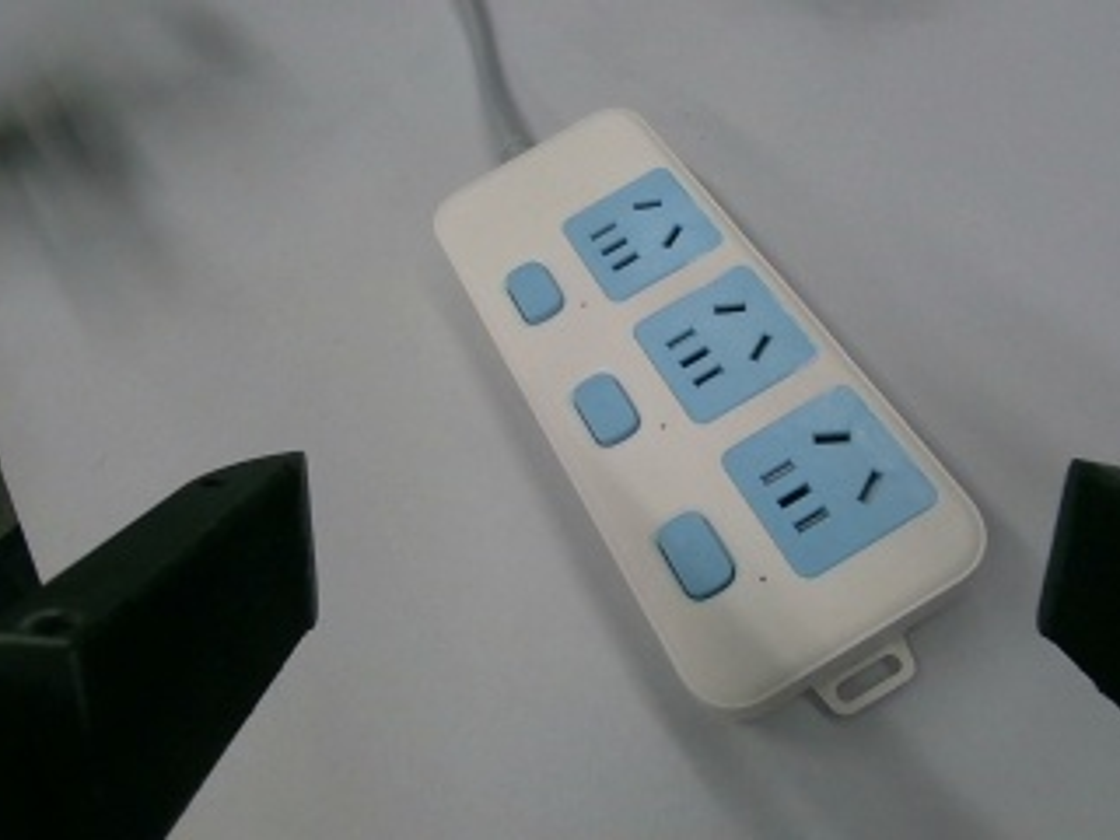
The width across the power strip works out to 2.7 inches.
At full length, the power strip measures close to 6.9 inches.
